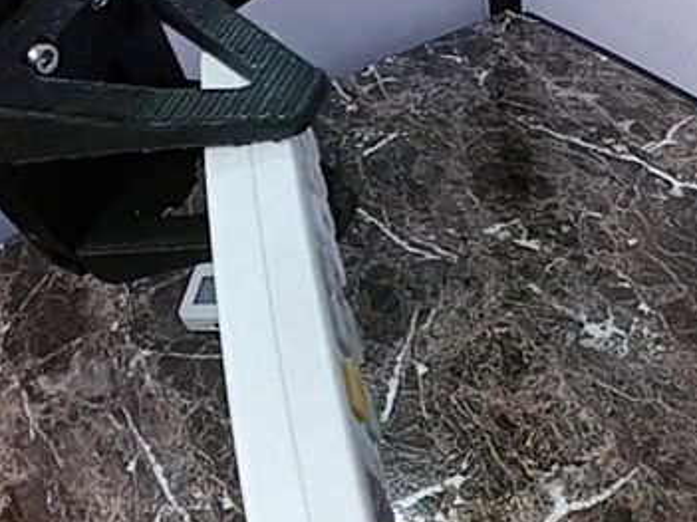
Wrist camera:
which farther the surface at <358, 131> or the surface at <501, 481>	The surface at <358, 131>.
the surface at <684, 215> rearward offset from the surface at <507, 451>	9.2 cm.
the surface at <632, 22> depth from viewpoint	59.5 cm.
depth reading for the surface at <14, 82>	13.2 cm.
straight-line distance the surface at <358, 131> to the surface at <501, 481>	35.2 cm.
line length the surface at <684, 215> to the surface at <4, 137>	44.3 cm.
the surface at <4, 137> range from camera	13.5 cm.
